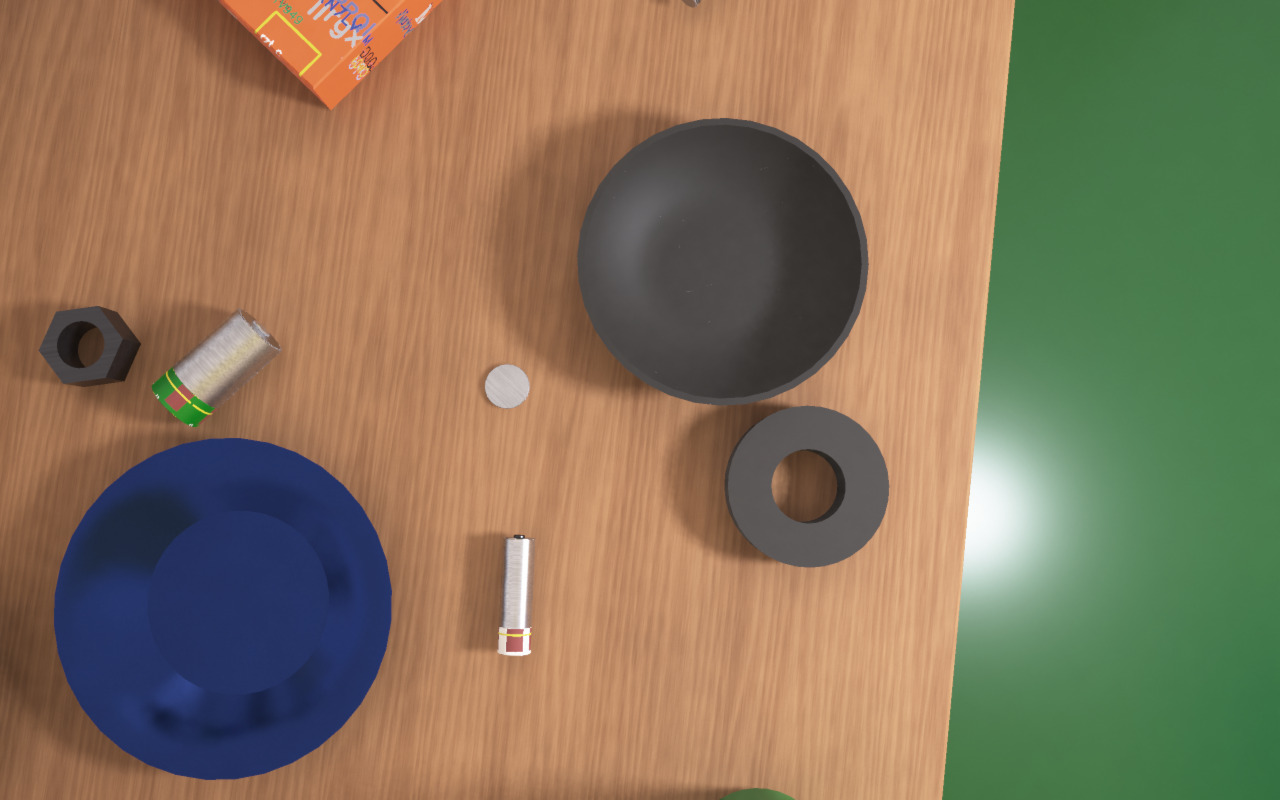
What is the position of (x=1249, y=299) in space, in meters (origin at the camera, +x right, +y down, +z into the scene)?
(0.651, -0.107, 1.102)

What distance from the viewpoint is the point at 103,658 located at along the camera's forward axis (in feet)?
1.457

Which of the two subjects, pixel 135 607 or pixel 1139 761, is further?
pixel 1139 761

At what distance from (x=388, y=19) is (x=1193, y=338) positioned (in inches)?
37.65

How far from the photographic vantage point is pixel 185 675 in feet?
1.488

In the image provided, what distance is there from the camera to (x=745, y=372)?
455mm

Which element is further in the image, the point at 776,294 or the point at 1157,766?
the point at 1157,766

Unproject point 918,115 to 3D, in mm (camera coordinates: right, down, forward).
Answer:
(129, -131, 477)

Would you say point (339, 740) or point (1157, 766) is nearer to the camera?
point (339, 740)

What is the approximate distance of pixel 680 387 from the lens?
44.3 centimetres

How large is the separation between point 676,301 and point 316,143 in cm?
18.1

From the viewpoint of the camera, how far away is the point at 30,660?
0.458m

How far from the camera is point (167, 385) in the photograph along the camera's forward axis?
442 mm

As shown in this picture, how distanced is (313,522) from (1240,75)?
1114 mm

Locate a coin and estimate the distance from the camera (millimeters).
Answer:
(507, 386), 465 millimeters

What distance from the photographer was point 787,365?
45.0cm

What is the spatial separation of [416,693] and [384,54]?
29.0cm

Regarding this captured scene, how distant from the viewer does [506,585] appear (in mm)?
448
